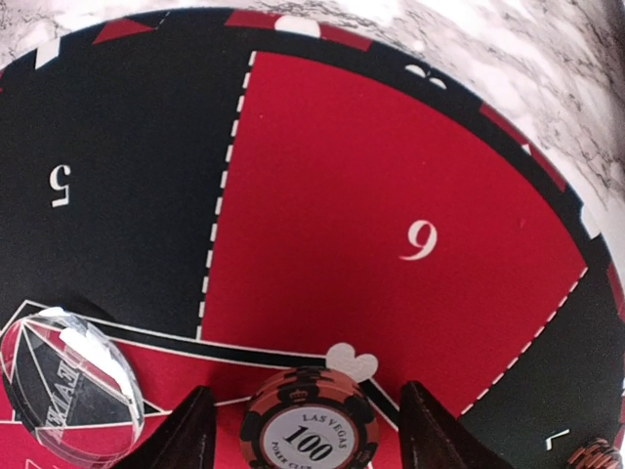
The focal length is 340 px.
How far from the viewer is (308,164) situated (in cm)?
9.4

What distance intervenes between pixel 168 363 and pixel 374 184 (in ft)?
0.272

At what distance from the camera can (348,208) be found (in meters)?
0.095

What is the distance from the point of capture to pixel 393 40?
0.096 metres

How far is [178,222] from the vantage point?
0.093 m

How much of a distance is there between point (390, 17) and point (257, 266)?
0.092 m

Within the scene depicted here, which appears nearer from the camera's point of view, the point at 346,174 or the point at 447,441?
the point at 447,441

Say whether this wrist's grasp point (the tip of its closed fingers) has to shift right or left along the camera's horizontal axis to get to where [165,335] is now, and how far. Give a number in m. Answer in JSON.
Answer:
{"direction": "left", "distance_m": 0.043}

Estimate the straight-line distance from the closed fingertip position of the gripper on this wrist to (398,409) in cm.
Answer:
3.1

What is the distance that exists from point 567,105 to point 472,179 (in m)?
0.062

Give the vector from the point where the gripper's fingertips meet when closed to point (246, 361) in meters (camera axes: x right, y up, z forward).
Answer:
(-0.018, 0.013, 0.001)

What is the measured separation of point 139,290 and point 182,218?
0.086ft

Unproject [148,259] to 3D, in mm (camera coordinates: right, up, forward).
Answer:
(-46, -8, 93)

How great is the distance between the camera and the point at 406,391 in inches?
3.57

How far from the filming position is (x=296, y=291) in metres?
0.095

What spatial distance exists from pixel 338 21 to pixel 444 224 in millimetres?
73

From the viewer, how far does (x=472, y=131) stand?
0.313 ft

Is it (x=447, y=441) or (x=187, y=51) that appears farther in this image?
(x=187, y=51)

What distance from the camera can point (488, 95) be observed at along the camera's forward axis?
98 millimetres

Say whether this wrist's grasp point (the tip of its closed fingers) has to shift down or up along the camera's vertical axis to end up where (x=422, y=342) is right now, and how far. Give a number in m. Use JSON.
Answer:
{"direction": "up", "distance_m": 0.018}

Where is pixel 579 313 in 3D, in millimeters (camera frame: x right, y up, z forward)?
(108, -32, 99)

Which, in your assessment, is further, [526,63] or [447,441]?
[526,63]

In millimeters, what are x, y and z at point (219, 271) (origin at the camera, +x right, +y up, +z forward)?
(-24, -11, 94)

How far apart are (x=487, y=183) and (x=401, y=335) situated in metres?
0.055

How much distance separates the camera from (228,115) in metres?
0.093
